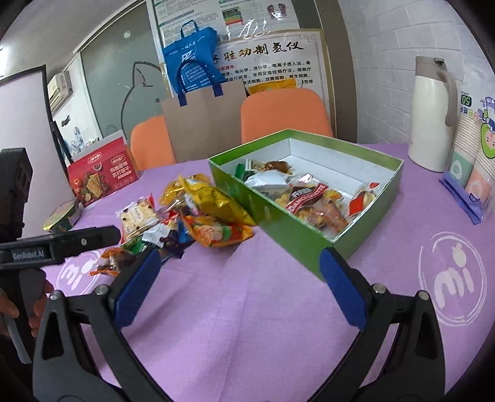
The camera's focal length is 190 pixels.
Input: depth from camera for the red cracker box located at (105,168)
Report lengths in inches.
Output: Close to 18.9 in.
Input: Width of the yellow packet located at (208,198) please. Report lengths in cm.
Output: It measures about 3.3 cm.
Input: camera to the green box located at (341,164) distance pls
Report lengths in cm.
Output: Maybe 32.5 cm.
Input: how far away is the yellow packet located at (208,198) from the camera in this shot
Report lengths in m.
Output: That's 0.227 m.
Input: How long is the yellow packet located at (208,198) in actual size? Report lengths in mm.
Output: It measures roughly 113 mm.
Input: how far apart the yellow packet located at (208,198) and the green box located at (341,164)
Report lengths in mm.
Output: I'd say 259 mm.
